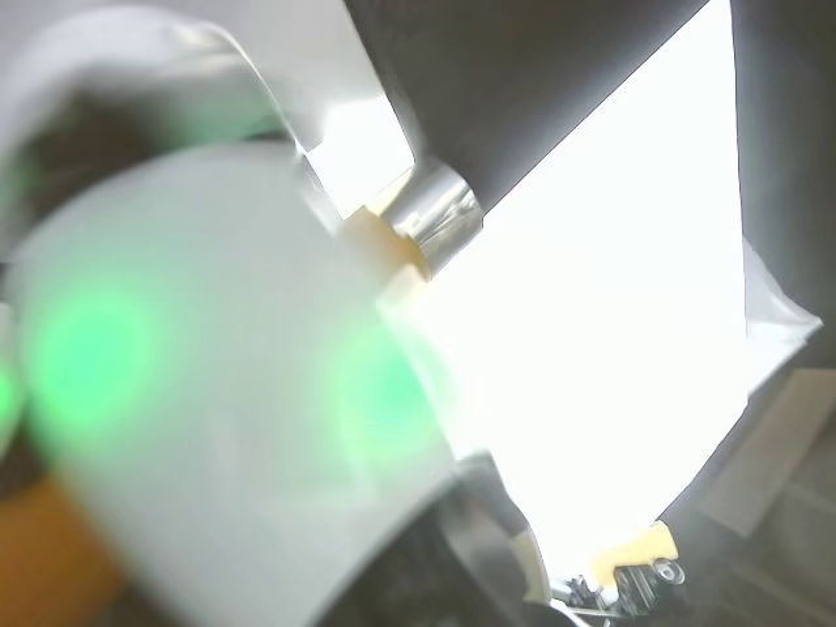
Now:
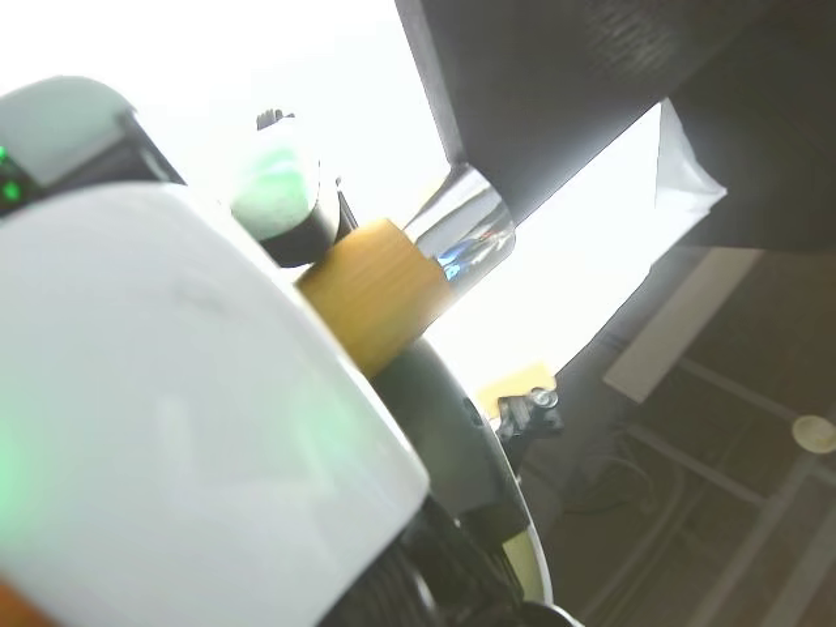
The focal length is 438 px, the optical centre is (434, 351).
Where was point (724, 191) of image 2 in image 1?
[818, 320]
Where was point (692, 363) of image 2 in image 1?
[804, 490]
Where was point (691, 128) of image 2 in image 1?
[774, 265]
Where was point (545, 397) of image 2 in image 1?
[671, 570]
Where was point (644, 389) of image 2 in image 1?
[749, 520]
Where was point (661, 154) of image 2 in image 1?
[746, 291]
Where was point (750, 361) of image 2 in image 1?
out of view
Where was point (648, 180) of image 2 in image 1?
[736, 317]
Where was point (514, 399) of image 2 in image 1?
[633, 569]
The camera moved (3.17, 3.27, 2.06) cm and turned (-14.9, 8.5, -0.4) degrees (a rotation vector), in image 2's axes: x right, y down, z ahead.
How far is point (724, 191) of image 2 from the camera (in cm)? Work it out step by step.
Same point in image 1: (818, 320)
Lens distortion: too large to triangulate
Estimated depth ≈ 63.4 cm
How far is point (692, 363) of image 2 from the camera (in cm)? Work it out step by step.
Same point in image 1: (804, 490)
Lens distortion: too large to triangulate
Estimated depth ≈ 209.6 cm
